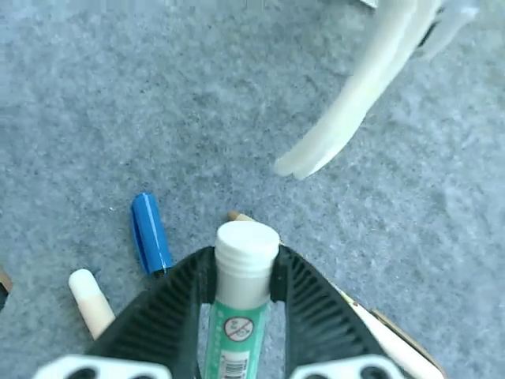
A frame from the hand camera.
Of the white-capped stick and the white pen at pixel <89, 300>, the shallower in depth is the white-capped stick.
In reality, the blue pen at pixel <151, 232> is 1.6 centimetres wide.
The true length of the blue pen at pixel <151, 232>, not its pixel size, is 4.0 centimetres.
